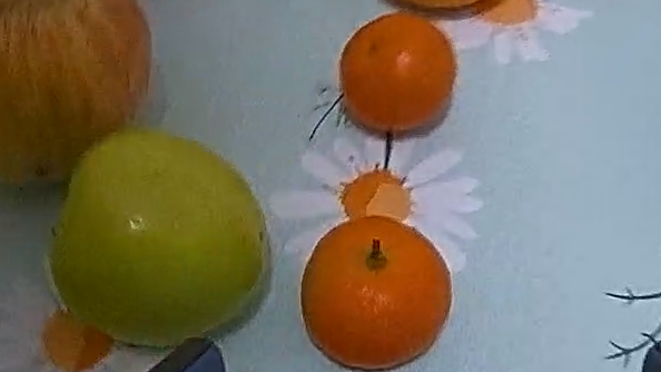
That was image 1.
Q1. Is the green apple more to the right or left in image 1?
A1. left

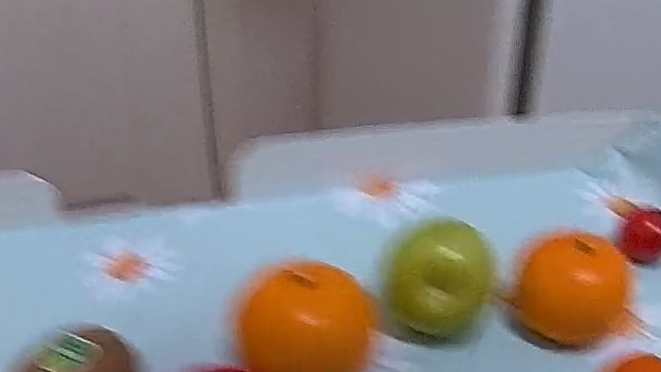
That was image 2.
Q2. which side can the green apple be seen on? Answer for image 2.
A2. right

